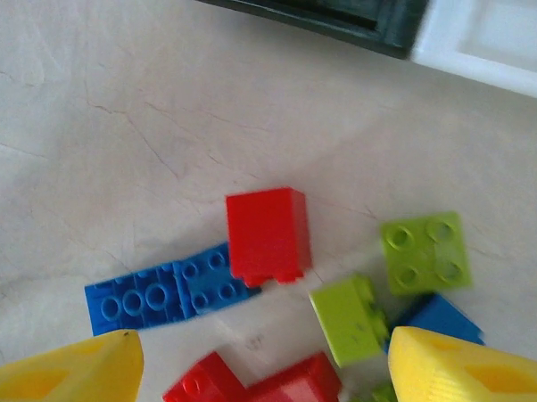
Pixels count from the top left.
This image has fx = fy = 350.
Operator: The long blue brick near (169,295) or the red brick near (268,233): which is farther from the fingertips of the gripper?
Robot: long blue brick
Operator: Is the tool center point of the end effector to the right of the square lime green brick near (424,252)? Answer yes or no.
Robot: No
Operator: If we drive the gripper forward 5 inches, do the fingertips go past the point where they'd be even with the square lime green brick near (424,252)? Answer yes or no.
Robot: Yes
